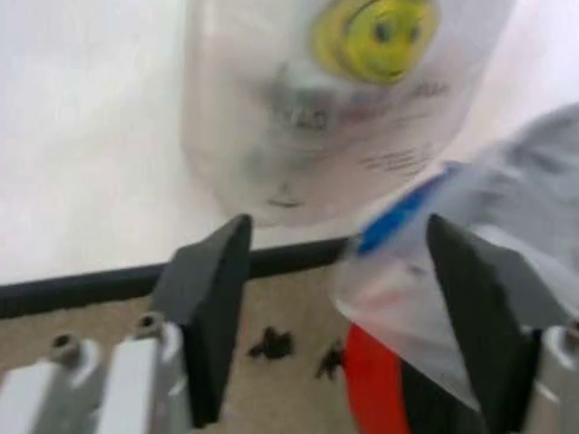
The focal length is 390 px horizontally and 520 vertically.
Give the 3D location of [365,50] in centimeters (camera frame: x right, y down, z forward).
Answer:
(6.8, -10.9, 34.1)

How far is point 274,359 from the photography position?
1.840ft

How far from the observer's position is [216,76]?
343mm

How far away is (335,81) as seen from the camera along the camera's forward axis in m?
0.351

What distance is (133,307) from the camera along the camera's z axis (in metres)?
0.547

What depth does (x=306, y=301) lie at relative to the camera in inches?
24.38

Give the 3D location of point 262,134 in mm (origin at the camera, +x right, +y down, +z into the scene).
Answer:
(-24, -58, 372)

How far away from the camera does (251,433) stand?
1.657 feet

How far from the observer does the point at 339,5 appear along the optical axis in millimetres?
318

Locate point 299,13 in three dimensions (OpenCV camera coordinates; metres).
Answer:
(0.009, -0.122, 0.316)

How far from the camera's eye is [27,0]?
0.959 feet

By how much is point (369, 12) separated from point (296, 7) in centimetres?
6.2

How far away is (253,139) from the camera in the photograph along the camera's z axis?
0.375 metres
